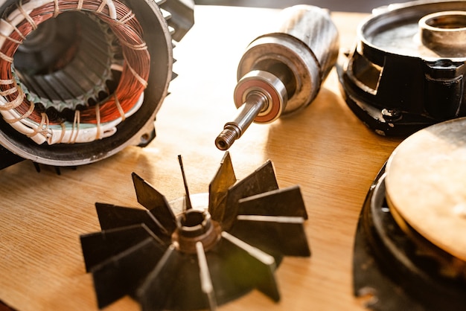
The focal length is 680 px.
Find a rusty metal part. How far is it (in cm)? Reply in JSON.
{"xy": [282, 69], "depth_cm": 55.7}
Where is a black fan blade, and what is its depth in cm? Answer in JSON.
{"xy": [112, 242], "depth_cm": 43.2}
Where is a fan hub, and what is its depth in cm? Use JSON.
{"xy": [196, 231], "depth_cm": 42.7}
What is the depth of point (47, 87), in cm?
57.3
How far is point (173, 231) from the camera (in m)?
0.452
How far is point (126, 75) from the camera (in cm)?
55.2
